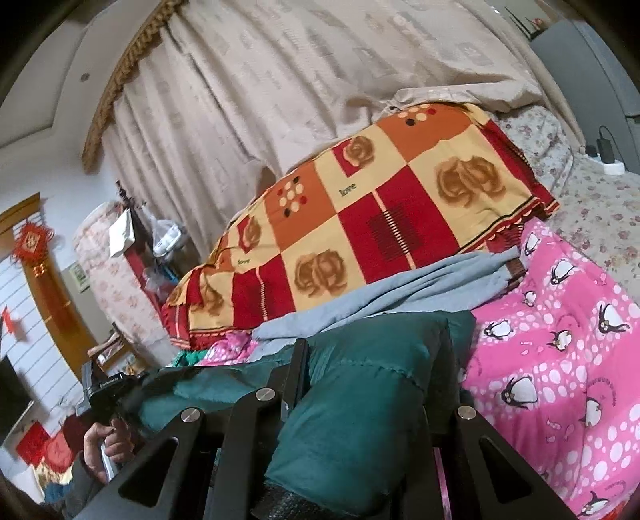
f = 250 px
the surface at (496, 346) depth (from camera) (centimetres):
30.3
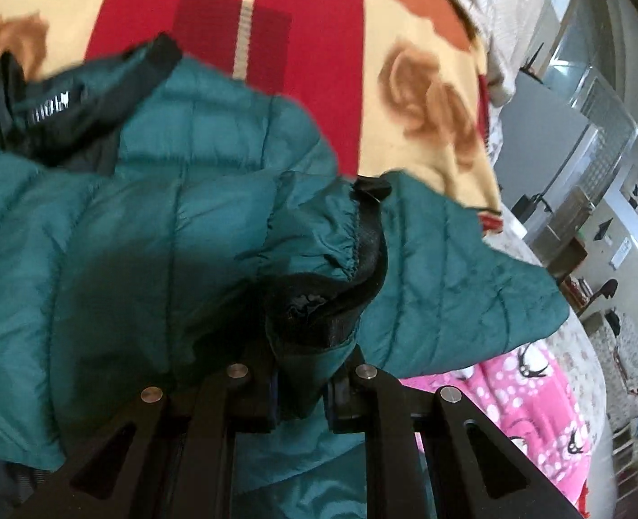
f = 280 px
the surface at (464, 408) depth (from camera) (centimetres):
6.2
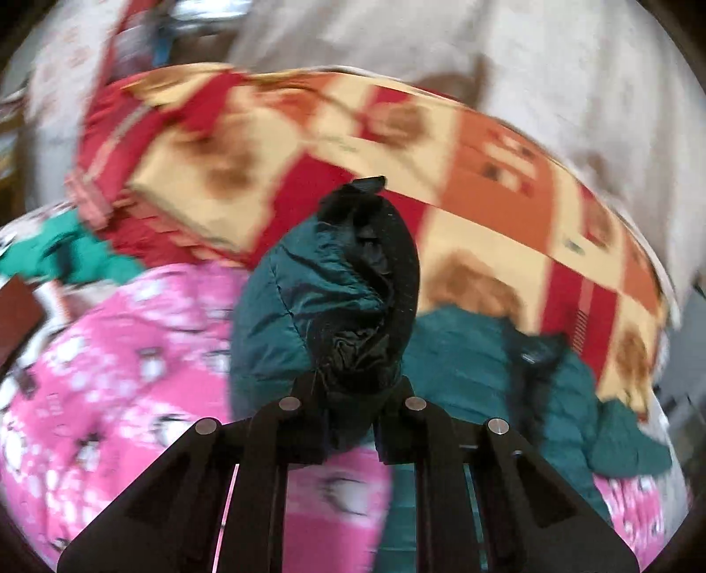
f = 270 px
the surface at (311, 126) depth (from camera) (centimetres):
42.9
